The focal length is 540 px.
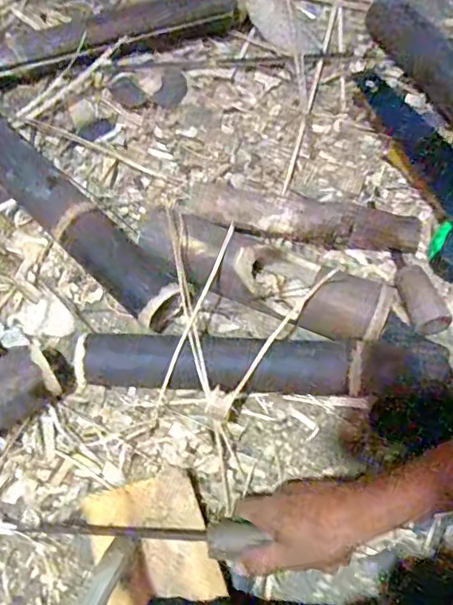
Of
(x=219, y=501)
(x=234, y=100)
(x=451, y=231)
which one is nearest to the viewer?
(x=219, y=501)

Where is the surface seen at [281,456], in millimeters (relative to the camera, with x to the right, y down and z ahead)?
(61, 172, 597)

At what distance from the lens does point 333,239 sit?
682 millimetres

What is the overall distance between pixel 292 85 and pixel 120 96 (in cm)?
25.3

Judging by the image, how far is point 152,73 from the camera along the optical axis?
798mm

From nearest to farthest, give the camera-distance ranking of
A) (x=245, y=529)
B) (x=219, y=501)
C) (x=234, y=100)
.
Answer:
1. (x=245, y=529)
2. (x=219, y=501)
3. (x=234, y=100)

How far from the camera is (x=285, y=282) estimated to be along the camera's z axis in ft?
2.214

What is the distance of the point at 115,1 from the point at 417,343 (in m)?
0.709

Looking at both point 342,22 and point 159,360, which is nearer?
point 159,360

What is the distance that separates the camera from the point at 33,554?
21.22 inches

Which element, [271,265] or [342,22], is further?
[342,22]

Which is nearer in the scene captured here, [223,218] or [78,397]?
[78,397]

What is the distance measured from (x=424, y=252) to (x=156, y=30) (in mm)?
504

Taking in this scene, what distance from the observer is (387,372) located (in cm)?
61.4

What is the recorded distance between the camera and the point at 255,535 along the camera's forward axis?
0.481 meters

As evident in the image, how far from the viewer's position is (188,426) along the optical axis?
1.983ft

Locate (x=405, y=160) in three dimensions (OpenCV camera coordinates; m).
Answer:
(0.246, -0.194, 0.772)

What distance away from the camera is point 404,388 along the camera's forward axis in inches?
23.90

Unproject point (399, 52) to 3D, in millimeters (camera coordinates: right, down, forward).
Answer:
(258, -373, 848)

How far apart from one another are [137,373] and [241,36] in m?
0.550

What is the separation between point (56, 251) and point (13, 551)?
0.352 meters

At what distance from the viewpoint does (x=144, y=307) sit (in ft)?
1.942

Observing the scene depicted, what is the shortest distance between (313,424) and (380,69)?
54.2 cm
